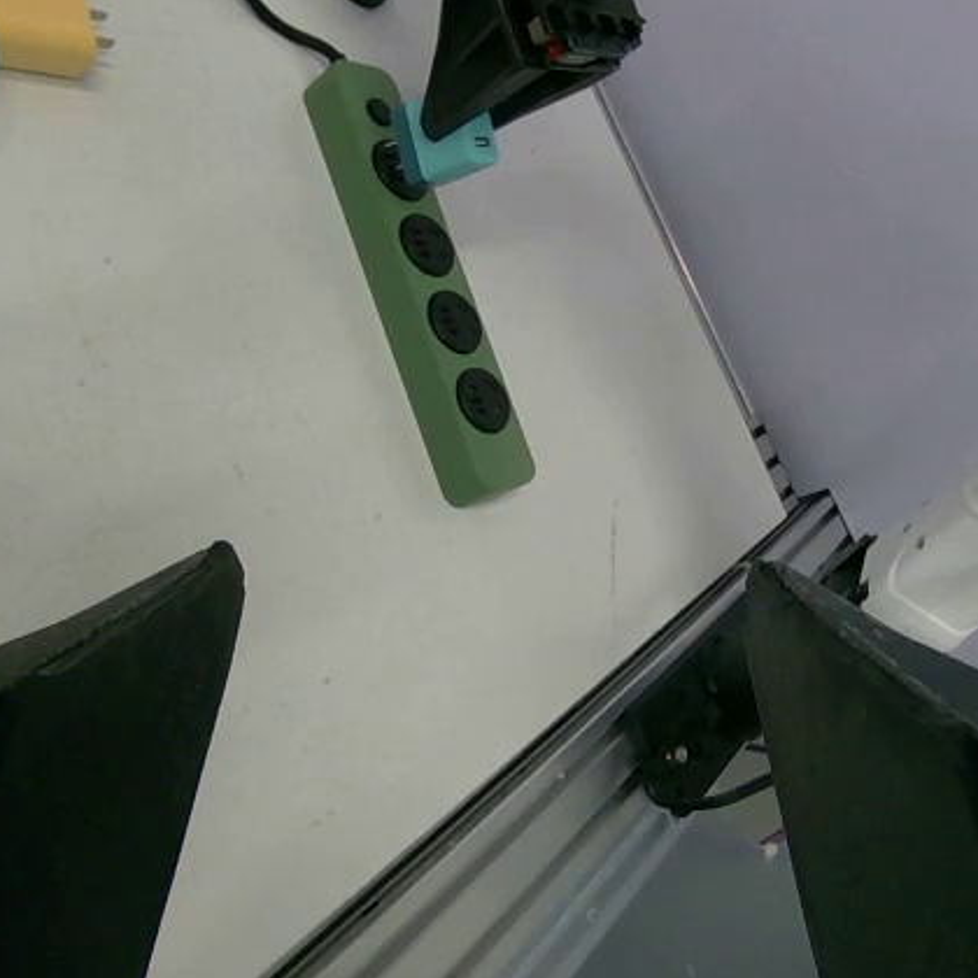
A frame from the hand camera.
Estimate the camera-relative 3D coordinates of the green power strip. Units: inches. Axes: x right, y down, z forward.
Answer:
(-2.3, -4.0, 18.8)
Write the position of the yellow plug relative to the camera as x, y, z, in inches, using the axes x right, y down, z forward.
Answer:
(-7.9, -7.4, 14.5)
